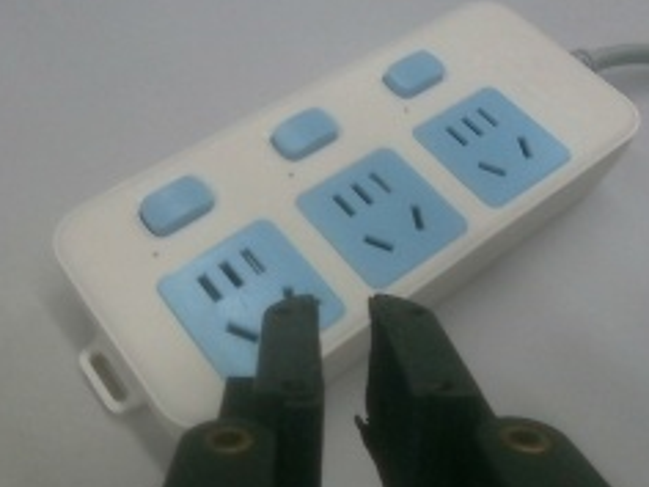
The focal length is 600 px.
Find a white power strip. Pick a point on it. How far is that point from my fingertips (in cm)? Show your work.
Where the fingertips would meet: at (337, 340), depth: about 11.2 cm
White power strip: at (369, 188), depth: about 16.1 cm
Ahead = object depth - fingertip depth = 16.1 - 11.2 = 4.9 cm
Right of the fingertips: about 1.3 cm
Down from the fingertips: about -3.8 cm
Straight-line distance = sqrt(ahead^2 + right^2 + down^2) = sqrt(4.9^2 + 1.3^2 + (-3.8)^2) = 6.3 cm
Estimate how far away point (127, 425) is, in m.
0.159
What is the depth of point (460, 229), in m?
0.157
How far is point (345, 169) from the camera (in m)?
0.164
